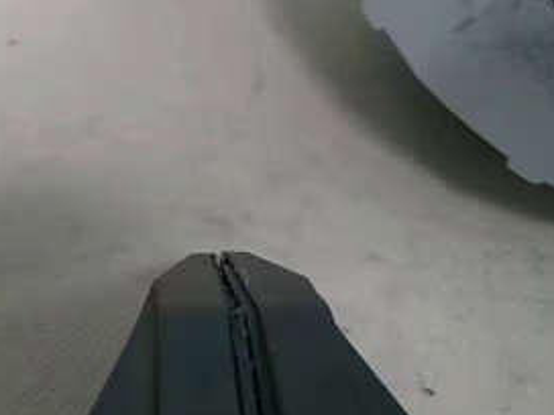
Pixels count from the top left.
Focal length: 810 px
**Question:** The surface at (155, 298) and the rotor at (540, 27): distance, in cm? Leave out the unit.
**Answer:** 6.9

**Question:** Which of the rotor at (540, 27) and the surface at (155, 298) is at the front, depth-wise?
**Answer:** surface at (155, 298)

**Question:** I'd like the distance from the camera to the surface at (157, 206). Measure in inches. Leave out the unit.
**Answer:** 4.6

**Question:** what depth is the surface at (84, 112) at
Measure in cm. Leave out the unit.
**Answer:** 12.5

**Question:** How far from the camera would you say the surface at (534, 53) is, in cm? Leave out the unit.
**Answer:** 11.9

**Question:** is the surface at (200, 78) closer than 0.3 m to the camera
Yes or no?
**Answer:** Yes

